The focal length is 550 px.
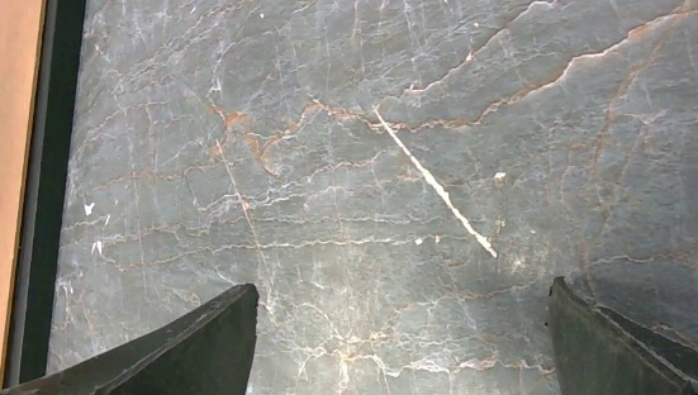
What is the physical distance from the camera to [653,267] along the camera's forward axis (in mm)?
131

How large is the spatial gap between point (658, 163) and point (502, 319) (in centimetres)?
6.1

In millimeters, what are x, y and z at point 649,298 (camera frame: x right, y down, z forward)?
(77, 26, 131)

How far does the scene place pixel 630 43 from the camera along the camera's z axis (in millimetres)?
139

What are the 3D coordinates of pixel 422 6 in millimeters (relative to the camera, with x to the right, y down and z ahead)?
(25, -63, 184)

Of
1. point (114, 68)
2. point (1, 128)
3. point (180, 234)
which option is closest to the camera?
point (180, 234)

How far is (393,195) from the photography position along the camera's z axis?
0.187m

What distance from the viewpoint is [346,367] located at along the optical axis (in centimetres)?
19.6

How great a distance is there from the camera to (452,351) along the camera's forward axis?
0.550 ft

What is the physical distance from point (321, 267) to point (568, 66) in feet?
0.365

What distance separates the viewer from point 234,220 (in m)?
0.242

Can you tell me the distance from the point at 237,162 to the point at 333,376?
3.95 inches

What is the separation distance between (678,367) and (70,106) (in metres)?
0.350

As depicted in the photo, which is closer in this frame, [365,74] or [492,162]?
[492,162]

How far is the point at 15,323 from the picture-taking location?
1.169 ft

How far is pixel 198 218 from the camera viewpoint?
26.0 cm

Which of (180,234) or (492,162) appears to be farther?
(180,234)

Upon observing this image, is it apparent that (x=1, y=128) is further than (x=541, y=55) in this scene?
Yes

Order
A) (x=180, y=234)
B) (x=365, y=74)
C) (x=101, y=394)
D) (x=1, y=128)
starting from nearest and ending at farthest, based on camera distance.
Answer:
(x=101, y=394) < (x=365, y=74) < (x=180, y=234) < (x=1, y=128)

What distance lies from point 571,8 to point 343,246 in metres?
0.108

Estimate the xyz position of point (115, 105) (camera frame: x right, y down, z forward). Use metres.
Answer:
(-0.125, -0.049, 0.314)

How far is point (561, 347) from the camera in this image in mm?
129
